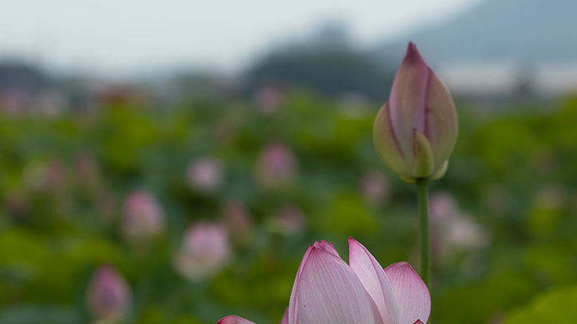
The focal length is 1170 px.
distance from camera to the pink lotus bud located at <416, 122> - 108.5cm
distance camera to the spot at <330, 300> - 91.6cm
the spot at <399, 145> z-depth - 108.3cm
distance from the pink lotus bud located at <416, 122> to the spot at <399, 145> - 2.6cm
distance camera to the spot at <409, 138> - 108.2cm
